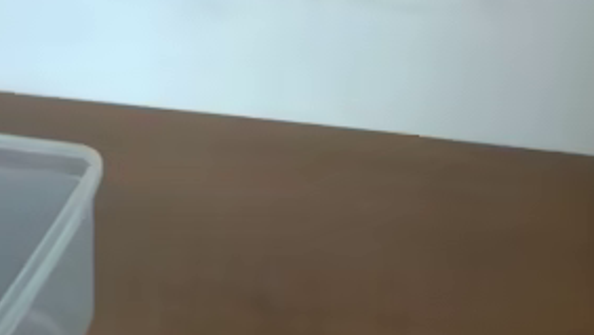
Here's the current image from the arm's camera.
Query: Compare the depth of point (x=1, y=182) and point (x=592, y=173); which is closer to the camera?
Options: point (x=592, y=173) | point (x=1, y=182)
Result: point (x=1, y=182)
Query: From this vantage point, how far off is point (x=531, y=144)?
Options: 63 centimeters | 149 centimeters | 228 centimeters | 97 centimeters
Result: 63 centimeters
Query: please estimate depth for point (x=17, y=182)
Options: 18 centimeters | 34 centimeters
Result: 34 centimeters
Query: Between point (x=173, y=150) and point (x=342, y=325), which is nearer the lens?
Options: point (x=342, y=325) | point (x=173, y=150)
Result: point (x=342, y=325)
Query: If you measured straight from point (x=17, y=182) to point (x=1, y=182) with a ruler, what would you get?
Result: 1 centimeter
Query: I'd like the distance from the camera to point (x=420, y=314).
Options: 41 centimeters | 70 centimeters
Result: 41 centimeters
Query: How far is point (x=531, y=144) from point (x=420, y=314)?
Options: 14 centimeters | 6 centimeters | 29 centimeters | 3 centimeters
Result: 29 centimeters
